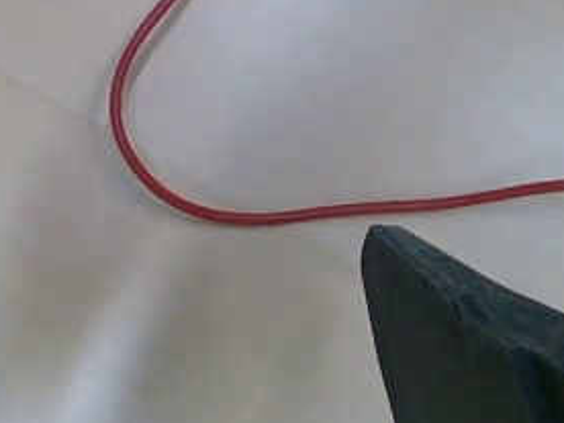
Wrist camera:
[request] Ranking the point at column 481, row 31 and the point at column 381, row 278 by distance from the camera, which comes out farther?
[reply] the point at column 481, row 31
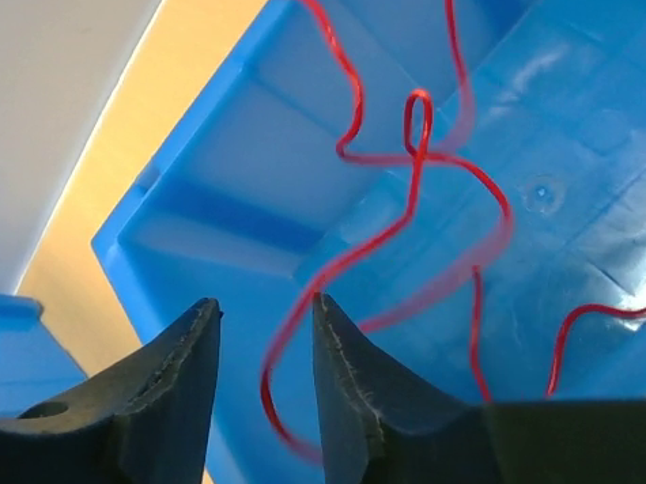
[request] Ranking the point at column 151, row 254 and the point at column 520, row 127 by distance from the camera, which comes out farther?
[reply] the point at column 520, row 127
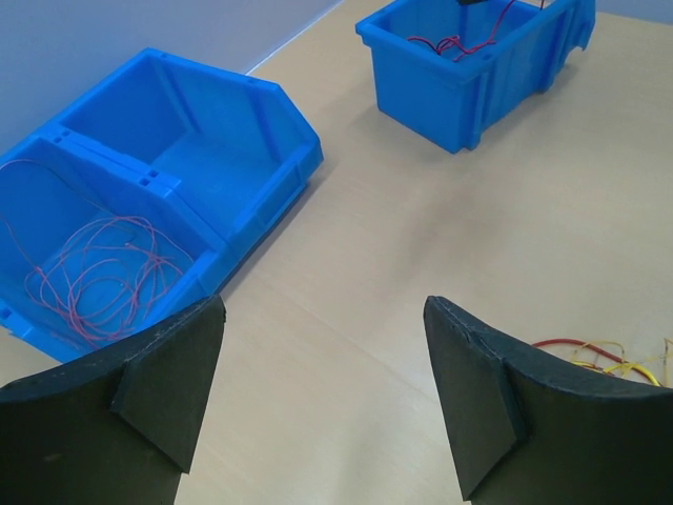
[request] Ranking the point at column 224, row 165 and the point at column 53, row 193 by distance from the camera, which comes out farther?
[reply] the point at column 224, row 165
